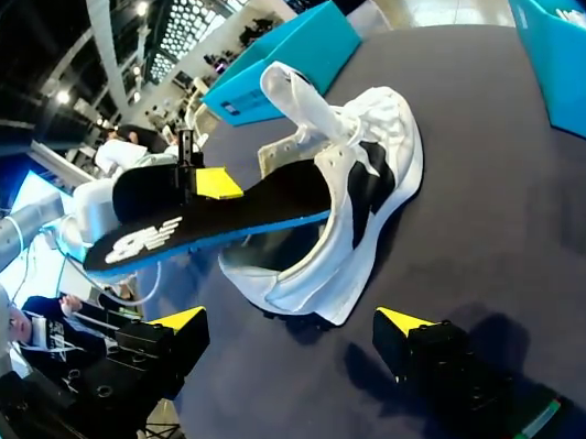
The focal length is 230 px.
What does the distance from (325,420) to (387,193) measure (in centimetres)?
23.1

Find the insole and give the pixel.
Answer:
(199,228)

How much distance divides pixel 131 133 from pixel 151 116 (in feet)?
15.052

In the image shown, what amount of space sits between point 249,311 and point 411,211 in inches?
9.25

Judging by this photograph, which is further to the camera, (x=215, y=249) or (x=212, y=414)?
(x=215, y=249)

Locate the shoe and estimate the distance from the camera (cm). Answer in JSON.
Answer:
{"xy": [365, 189], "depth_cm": 18.5}

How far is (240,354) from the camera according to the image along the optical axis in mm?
265

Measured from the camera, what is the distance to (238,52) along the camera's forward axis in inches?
223.66

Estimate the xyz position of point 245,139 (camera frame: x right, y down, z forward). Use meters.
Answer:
(-0.123, -0.208, 0.565)

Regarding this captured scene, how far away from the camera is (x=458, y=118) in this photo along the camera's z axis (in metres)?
0.212

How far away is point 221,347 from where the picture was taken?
29.2 centimetres

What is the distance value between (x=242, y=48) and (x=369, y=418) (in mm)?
7915

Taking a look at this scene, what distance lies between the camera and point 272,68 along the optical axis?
166 millimetres

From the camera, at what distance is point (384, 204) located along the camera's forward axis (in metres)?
0.204

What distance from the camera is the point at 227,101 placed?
0.528 meters

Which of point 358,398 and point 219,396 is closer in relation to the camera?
point 358,398

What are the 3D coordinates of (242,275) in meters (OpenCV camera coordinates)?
(-0.035, 0.039, 0.154)

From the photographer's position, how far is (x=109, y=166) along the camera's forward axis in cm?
196.3

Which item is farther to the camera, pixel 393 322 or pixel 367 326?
pixel 367 326
